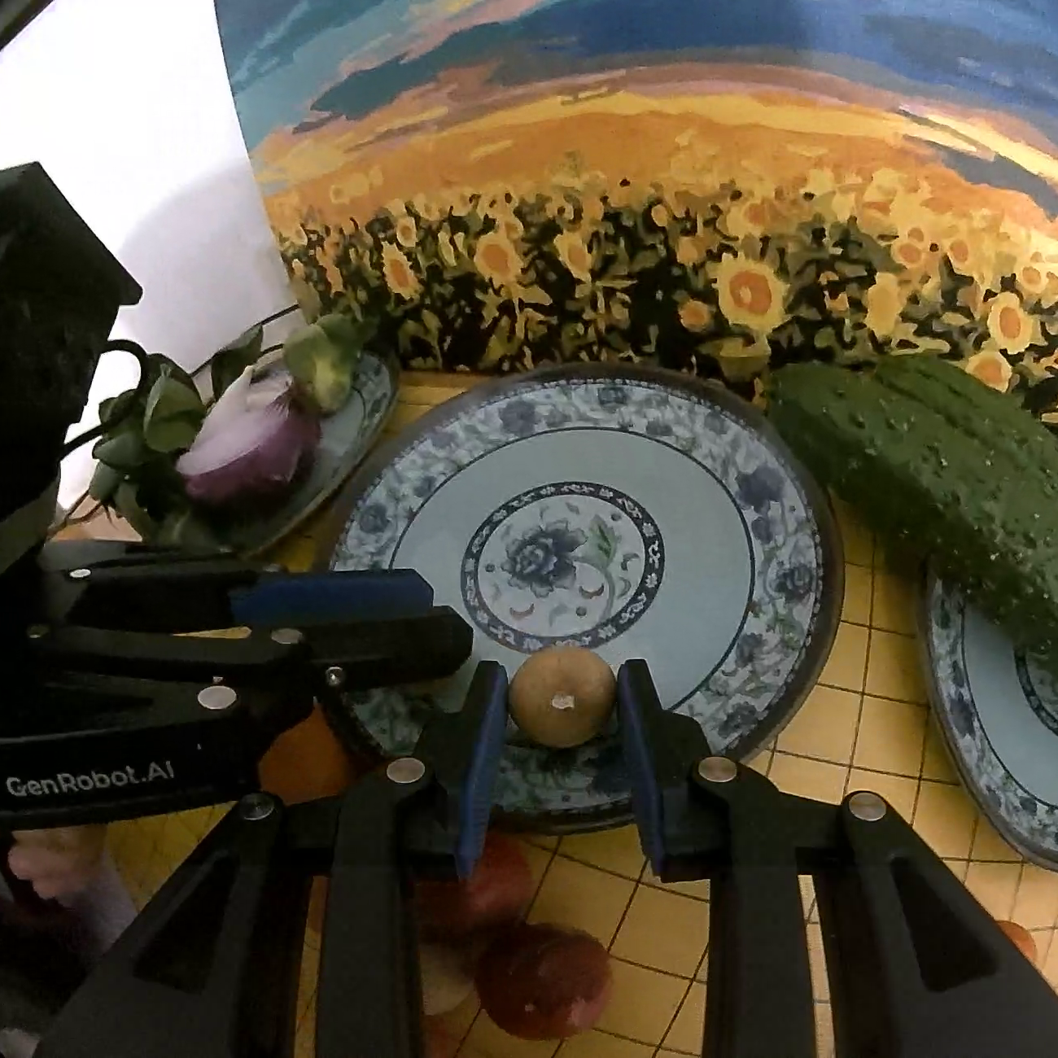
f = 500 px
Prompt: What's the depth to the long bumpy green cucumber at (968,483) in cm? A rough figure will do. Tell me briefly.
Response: Maybe 10 cm.

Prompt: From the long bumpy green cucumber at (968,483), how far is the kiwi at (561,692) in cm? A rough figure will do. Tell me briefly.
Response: roughly 12 cm

